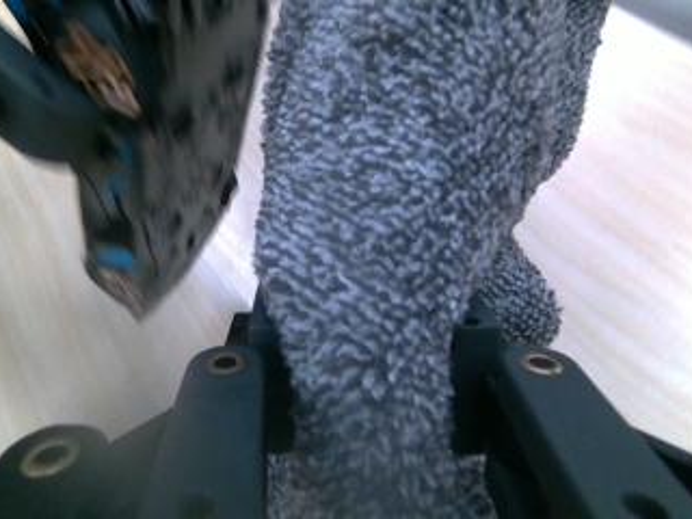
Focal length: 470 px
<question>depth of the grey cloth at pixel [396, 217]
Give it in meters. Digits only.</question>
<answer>0.072</answer>
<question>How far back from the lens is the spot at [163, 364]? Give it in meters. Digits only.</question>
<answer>0.218</answer>
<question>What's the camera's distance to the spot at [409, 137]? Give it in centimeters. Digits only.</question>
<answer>7.2</answer>
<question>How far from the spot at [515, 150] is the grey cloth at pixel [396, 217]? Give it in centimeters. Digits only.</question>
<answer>2.2</answer>
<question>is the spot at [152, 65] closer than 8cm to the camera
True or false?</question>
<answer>False.</answer>
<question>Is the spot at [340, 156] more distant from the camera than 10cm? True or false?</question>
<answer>False.</answer>
